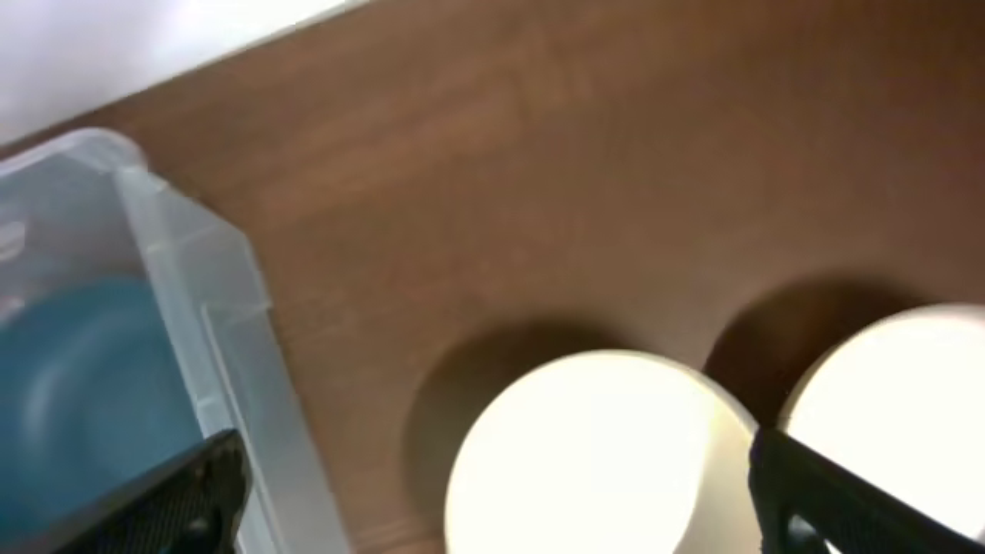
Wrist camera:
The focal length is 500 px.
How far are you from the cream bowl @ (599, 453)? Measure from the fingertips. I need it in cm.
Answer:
27.3 cm.
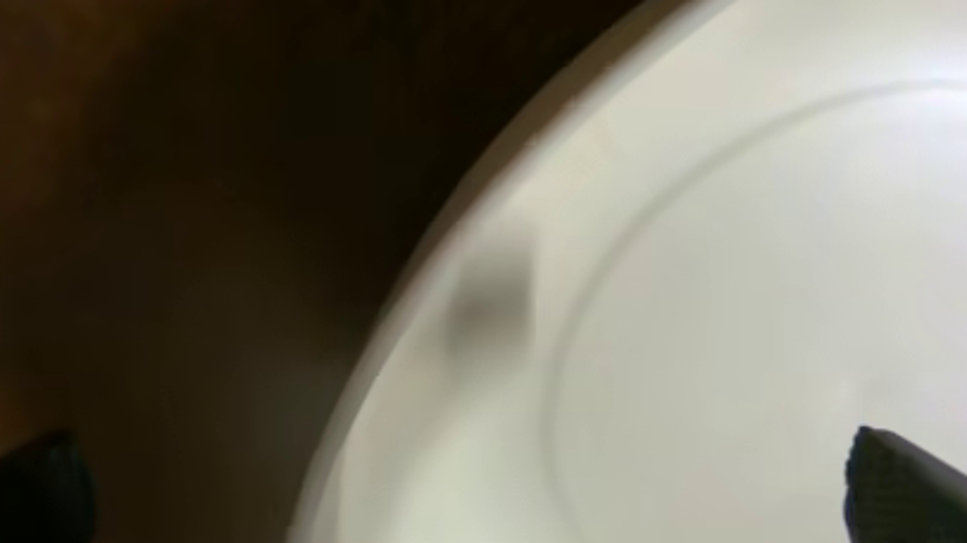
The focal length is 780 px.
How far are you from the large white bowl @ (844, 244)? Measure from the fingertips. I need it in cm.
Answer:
7.8 cm.
